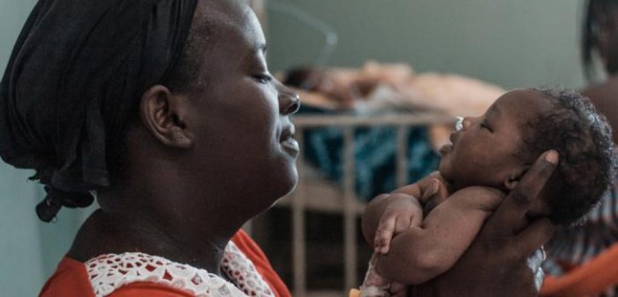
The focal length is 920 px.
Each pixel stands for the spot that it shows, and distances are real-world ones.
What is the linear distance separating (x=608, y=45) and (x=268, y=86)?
65.7 inches

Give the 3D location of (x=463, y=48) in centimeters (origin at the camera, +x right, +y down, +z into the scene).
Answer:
(88, -57, 525)

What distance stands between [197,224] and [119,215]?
10 cm

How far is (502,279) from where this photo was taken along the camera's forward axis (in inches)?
50.5

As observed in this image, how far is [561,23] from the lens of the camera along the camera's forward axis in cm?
512

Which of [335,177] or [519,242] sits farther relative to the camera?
[335,177]

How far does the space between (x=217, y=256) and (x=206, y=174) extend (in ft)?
0.45

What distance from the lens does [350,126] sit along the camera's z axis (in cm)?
352

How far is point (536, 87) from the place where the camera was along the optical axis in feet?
4.51

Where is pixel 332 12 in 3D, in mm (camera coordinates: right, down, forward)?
(134, -774, 5277)

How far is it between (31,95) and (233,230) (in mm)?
327

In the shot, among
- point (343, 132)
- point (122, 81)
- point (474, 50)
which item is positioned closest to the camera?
point (122, 81)

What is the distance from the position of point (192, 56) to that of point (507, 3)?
4280mm

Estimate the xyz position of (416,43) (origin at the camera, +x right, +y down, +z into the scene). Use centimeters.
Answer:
(61, -60, 530)

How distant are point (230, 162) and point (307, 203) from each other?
101 inches

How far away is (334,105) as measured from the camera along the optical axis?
384cm

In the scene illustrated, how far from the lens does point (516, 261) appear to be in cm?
128

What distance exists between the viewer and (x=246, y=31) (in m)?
1.20

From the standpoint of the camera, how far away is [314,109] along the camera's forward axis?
12.2 feet

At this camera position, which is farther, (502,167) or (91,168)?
(502,167)

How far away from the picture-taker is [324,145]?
142 inches

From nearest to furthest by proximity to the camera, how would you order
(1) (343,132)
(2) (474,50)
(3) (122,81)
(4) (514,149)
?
(3) (122,81)
(4) (514,149)
(1) (343,132)
(2) (474,50)

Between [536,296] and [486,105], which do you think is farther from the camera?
[486,105]
